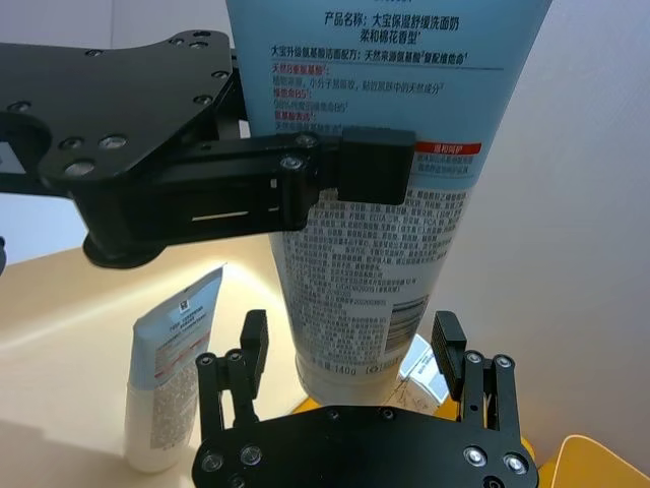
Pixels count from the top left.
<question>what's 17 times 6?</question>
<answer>102</answer>
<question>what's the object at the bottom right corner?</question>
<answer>It's part of something yellow with a raised rim, maybe a container.</answer>
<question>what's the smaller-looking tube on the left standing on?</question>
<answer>It's standing on a pale cream-coloured surface.</answer>
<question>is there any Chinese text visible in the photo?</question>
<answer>Yes, there is Chinese text printed on the packaging.</answer>
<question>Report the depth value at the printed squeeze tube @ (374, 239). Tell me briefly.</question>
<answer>About 113 millimeters from the camera.</answer>
